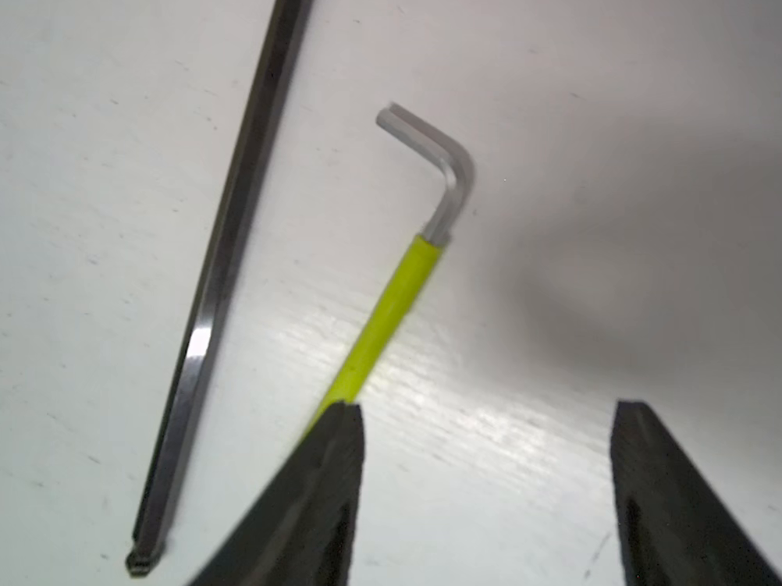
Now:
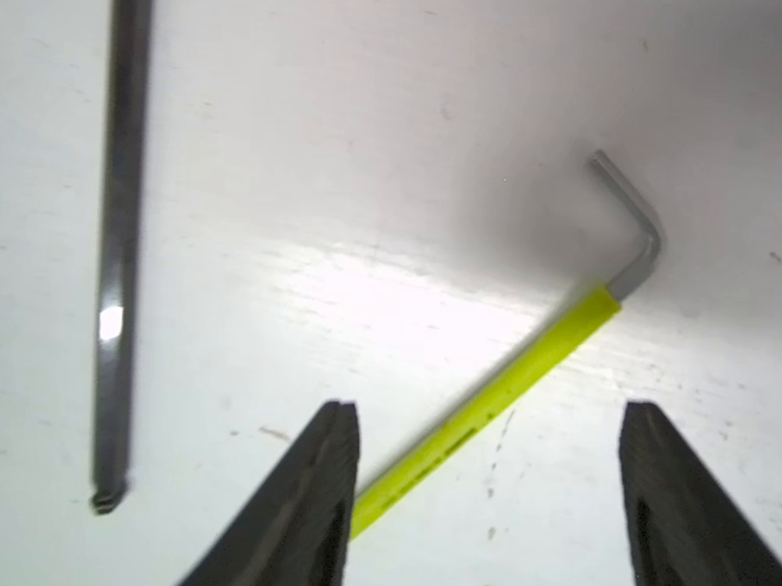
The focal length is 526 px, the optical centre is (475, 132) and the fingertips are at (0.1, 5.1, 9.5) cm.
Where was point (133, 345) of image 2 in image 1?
[208, 384]
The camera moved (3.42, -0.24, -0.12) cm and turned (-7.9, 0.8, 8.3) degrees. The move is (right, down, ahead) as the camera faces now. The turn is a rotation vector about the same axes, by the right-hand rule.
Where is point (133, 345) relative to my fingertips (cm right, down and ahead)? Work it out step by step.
Same point in image 1: (208, 384)
Lens distortion: small
Corrected for the turn = (208, 384) rotated by (7.9, -0.8, -8.3) degrees = (247, 335)
Parallax in x = 247 - 133 = 114 px
Pixels from centre = 247 - 475 = -228 px
Depth = (focal length * move right - pixels from centre * move ahead) / parallax = (526 * 3.42 - (-228) * (-0.12)) / 114 = (1798.92 - 27.36) / 114 = 1771.56 / 114 = 15.5 cm
Right of the camera: about -10.1 cm
Down from the camera: about 5.9 cm
Offset = (right, down, depth) - fingertips = (-10.1, 5.9, 15.5) - (0.1, 5.1, 9.5) = (-10.2, 0.8, 6.0) cm
Would the fingertips close on that exact spot? no
